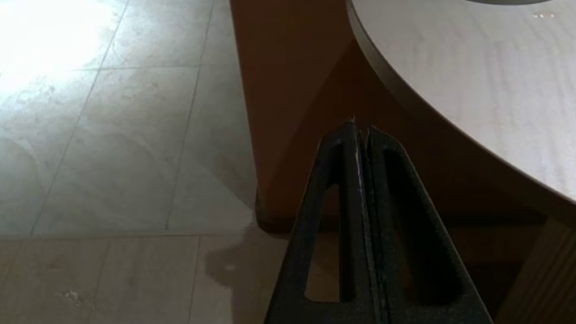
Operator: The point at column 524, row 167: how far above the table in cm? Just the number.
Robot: 0.0
